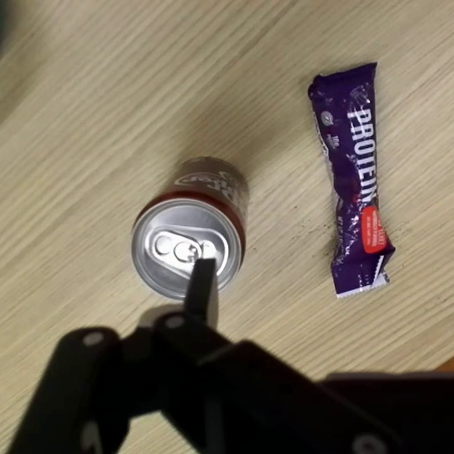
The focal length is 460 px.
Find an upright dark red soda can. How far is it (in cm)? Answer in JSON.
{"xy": [181, 246], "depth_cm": 22.2}
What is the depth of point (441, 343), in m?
0.357
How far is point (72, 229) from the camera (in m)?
0.328
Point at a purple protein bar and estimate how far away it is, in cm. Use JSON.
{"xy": [352, 171], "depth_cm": 28.6}
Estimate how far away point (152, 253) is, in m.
0.224
